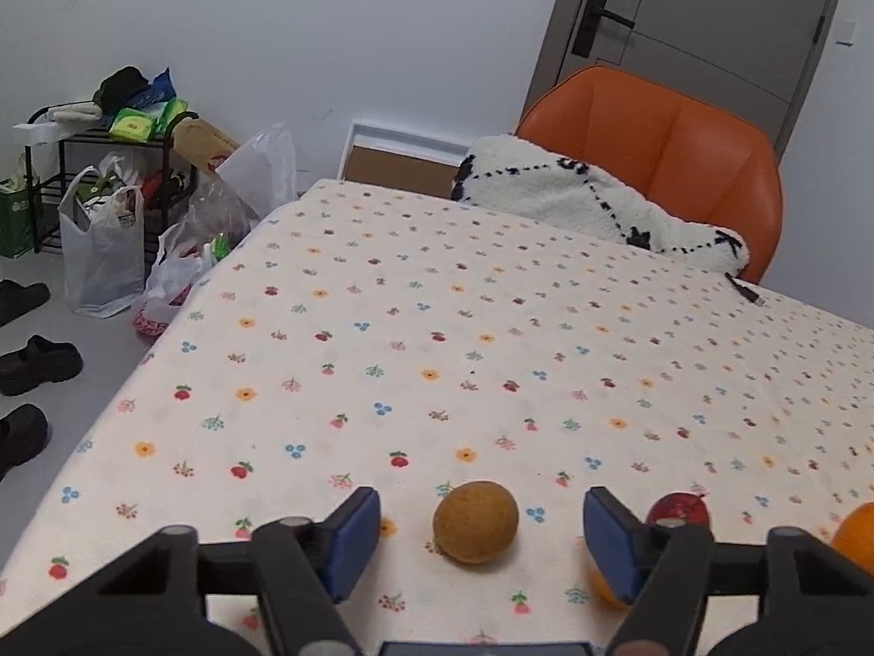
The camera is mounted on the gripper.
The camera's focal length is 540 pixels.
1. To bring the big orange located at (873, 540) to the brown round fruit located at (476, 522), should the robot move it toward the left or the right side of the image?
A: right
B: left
B
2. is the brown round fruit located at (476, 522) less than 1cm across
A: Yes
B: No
B
